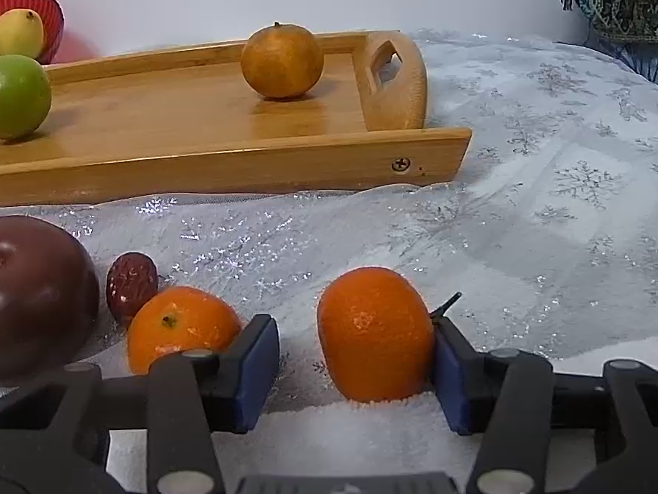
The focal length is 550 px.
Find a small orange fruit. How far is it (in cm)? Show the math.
Position in the image: (376, 332)
Opposite edges: (371, 267), (381, 399)
Size in pixels = √((381 − 371)² + (399 − 267)²) = 132 px
True size ≈ 3.2 cm
Distance = focal length × true size ÷ size in pixels = 550 × 3.2 ÷ 132 = 13.3 cm
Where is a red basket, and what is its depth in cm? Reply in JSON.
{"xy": [1, 0], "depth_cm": 65.2}
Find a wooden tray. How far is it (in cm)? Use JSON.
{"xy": [172, 119], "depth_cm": 34.0}
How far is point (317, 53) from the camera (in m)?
0.345
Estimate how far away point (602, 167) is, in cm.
27.2
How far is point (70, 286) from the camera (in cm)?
16.3
